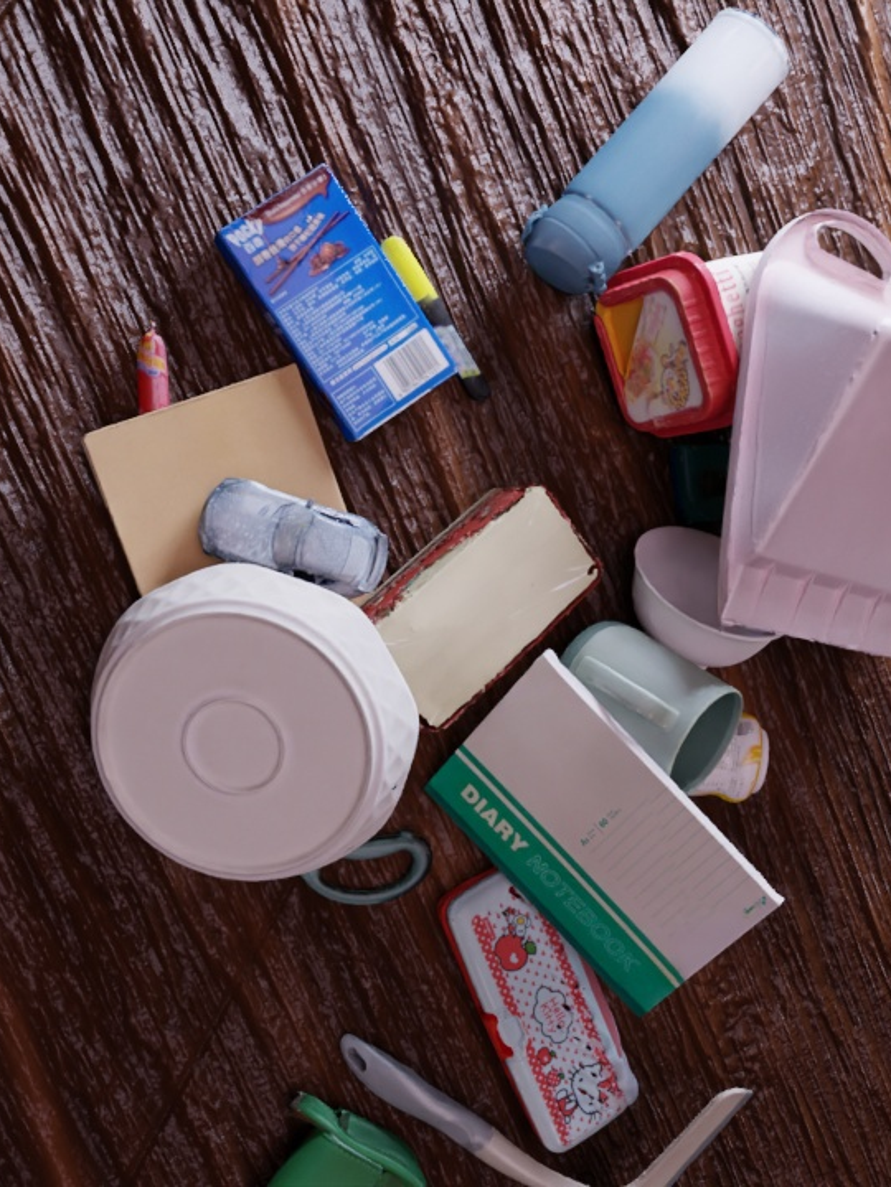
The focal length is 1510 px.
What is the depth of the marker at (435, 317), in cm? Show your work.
Edges: (389, 235), (486, 398)
Real span across the line of sight ~ 12.5 cm
Span in the image = sqrt((486 - 389)**2 + (398 - 235)**2) = 190 px
Depth = focal length * real span / span in the image = 1510 * 12.5 / 190 = 99.3 cm
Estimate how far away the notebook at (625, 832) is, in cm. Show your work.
Edges: (484, 718), (711, 961)
Real span across the line of sight ~ 21.2 cm
Span in the image = sqrt((711 - 484)**2 + (961 - 718)**2) = 333 px
Depth = focal length * real span / span in the image = 1510 * 21.2 / 333 = 96.1 cm
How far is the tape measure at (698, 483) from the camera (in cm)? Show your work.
Edges: (704, 436), (704, 530)
Real span across the line of sight ~ 6.6 cm
Span in the image = 530 - 436 = 94 px
Depth = focal length * real span / span in the image = 1510 * 6.6 / 94 = 106.0 cm
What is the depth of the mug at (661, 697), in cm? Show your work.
Edges: (581, 631), (716, 766)
Real span across the line of sight ~ 12.3 cm
Span in the image = sqrt((716 - 581)**2 + (766 - 631)**2) = 191 px
Depth = focal length * real span / span in the image = 1510 * 12.3 / 191 = 97.2 cm
